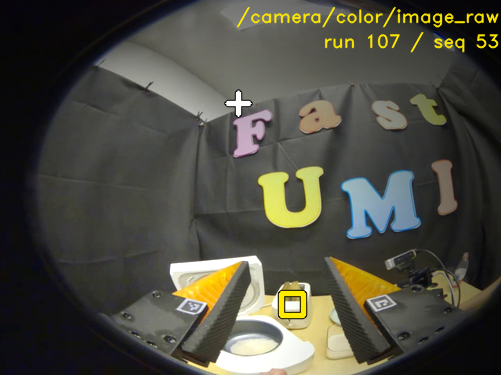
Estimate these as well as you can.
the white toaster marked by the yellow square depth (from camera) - 44cm
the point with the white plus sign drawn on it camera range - 264cm
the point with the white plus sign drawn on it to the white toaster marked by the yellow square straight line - 312cm
